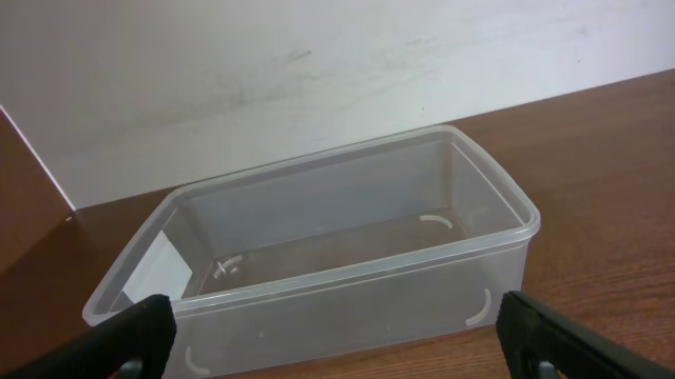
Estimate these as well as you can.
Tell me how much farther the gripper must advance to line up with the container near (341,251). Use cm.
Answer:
roughly 23.9 centimeters
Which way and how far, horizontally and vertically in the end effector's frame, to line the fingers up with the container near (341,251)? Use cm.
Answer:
0.3 centimeters right, then 15.4 centimeters down
